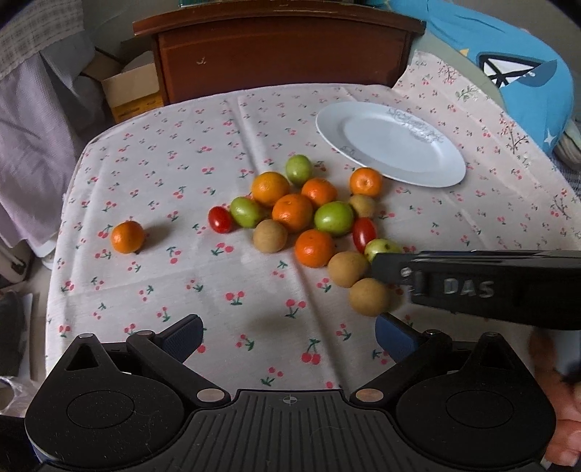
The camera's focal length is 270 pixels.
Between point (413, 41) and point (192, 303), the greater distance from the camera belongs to point (413, 41).
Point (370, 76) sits 42.7 centimeters from the camera.
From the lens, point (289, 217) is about 21.4 centimeters away.
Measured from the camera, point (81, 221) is 23.0 centimeters away.
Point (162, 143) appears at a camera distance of 31.1 centimeters.
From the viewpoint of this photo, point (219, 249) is 21.7 centimeters away.
